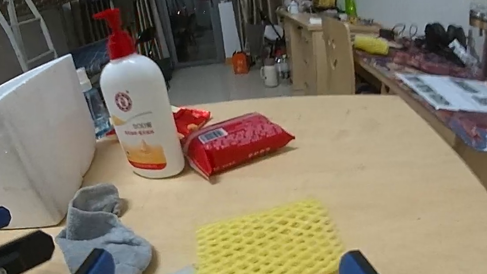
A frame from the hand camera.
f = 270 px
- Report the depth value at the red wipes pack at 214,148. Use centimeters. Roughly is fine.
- 29 cm
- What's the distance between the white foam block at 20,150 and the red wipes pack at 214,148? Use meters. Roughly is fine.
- 0.21 m
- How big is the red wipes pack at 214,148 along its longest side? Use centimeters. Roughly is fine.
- 11 cm
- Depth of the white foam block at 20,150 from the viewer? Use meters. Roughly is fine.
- 0.21 m
